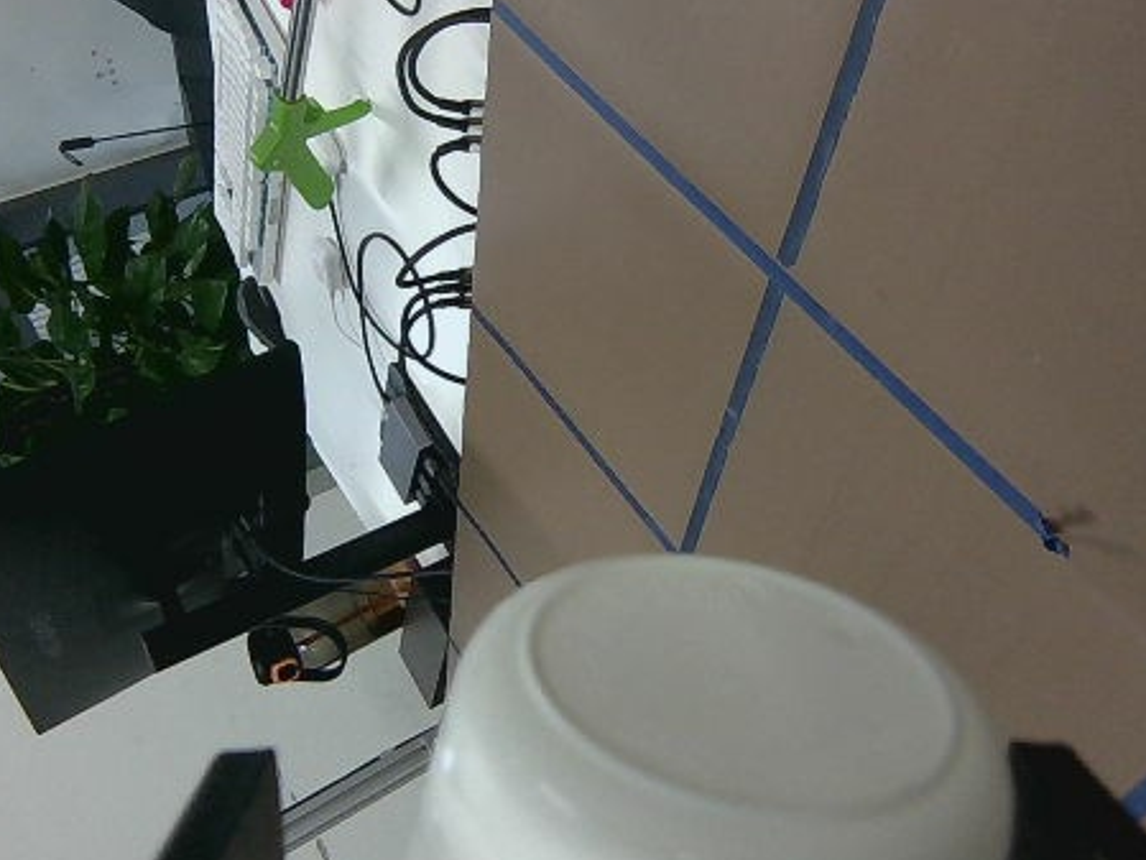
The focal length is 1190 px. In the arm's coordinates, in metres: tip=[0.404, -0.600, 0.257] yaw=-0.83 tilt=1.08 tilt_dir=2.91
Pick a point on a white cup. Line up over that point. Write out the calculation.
White cup: pixel (698, 756)
Going straight down, the gripper lands: right of the picture
Error right in the picture ≈ 0.025 m (measured in the arm's xy plane; from this camera angle, the point appears left of the landing spot)
Error up in the picture ≈ 0.045 m
Picture right, in the arm's axes = (cos(yaw), sin(yaw)) = (cos(-0.83), sin(-0.83)) = (0.675, -0.738)
Picture up, in the arm's axes = (-sin(yaw), cos(yaw)) = (0.738, 0.675)
Move = error right · picture right + error up · picture up = 0.025 · (0.675, -0.738) + 0.045 · (0.738, 0.675) = (0.050, 0.012) m
New position = tip + move = (0.404, -0.600) + (0.050, 0.012) = (0.454, -0.588) m
Length of the move = √(0.050² + 0.012²) = 0.051 m
Already lined up (within 0.02 m)? 0.051 ≥ 0.02, so no
